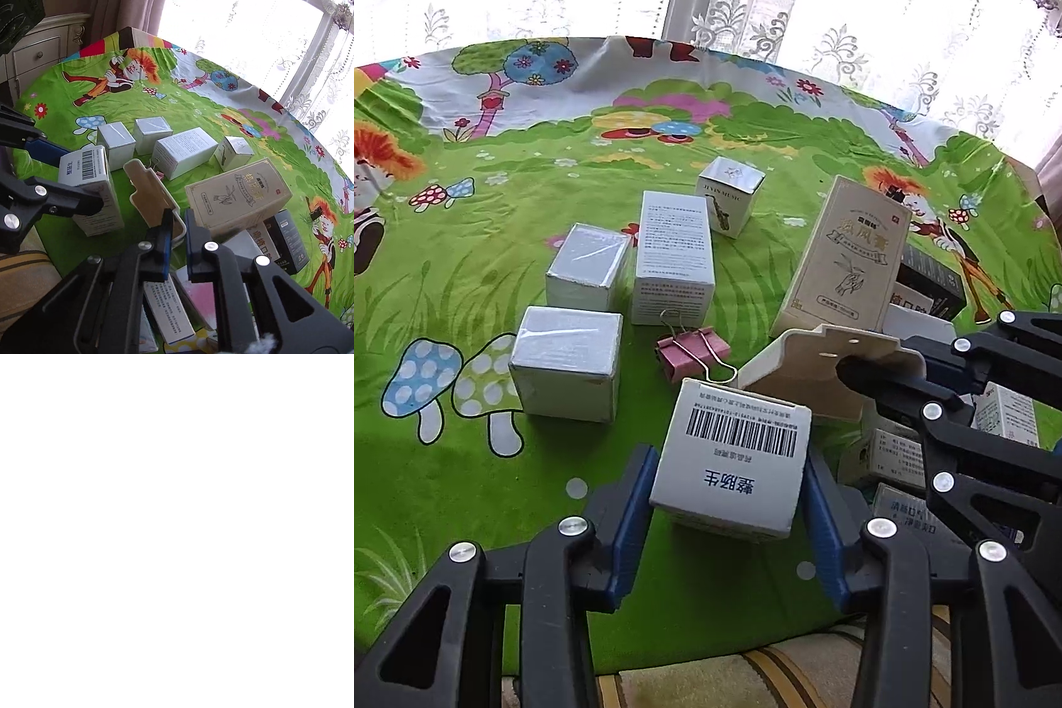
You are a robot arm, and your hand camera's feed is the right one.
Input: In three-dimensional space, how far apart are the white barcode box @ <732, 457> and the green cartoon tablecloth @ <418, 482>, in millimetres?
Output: about 151 mm
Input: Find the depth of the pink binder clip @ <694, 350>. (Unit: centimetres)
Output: about 19.3 cm
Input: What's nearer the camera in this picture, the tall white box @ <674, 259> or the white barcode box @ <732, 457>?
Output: the white barcode box
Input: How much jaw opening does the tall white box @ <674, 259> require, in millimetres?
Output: about 41 mm
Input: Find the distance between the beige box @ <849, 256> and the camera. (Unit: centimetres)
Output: about 19.3 cm
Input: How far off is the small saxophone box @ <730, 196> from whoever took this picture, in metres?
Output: about 0.251 m
